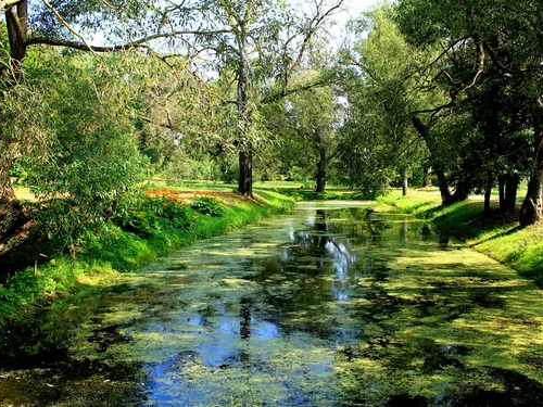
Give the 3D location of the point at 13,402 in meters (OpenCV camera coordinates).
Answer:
(-2.23, 1.72, 4.47)

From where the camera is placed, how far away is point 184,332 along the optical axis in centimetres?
648

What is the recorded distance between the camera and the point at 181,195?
20.4m

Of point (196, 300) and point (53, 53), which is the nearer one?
point (196, 300)

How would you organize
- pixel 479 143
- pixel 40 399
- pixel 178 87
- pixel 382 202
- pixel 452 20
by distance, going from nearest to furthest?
1. pixel 40 399
2. pixel 178 87
3. pixel 452 20
4. pixel 479 143
5. pixel 382 202

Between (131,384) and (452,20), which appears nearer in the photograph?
(131,384)

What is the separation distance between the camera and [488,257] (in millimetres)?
11985

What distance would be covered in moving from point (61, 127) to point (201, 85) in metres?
2.63

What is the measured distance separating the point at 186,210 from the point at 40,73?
25.1 feet

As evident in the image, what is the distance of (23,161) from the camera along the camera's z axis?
307 inches

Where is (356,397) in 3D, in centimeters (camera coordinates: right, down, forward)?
(77, 174, 458)

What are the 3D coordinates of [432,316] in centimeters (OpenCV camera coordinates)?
(226, 158, 714)

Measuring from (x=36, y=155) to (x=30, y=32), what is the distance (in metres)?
5.77

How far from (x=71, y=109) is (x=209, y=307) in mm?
4666

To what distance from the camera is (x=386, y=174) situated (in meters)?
15.2

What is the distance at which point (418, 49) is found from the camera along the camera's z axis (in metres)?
13.0

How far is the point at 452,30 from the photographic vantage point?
35.5 feet

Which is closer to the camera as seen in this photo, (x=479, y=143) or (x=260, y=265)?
(x=260, y=265)

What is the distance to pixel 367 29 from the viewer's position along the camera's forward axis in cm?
2715

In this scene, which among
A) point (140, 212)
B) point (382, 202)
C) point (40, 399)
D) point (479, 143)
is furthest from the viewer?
point (382, 202)

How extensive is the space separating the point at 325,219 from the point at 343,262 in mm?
11101

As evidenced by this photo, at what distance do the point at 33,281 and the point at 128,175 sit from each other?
218cm

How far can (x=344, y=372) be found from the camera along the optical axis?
5.14m
